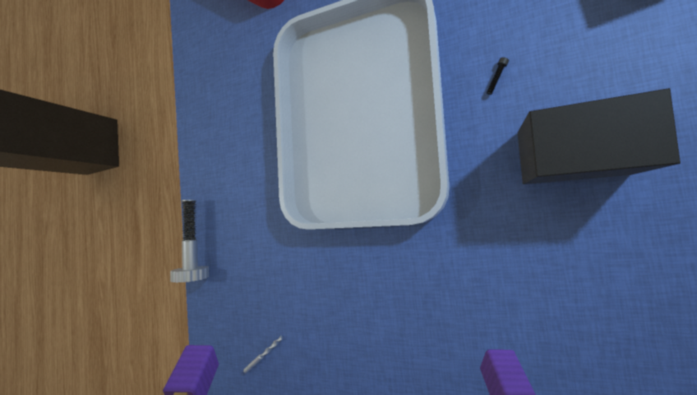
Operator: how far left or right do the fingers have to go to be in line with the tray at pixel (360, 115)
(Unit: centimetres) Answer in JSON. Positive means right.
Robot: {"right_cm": 1.0}
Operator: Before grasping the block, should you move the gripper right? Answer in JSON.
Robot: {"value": true}
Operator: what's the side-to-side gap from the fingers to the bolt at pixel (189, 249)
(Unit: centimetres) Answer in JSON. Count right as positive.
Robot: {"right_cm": -22.3}
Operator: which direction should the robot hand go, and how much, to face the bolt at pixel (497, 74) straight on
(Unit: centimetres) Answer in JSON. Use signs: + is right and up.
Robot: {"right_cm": 14.6, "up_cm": 5.9}
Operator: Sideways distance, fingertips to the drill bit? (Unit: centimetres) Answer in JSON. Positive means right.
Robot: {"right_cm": -11.6}
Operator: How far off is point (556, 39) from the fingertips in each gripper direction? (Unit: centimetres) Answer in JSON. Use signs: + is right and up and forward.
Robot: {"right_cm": 19.6, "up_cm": 9.0, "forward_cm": 26.6}
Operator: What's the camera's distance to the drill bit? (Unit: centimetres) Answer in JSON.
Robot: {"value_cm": 39.9}
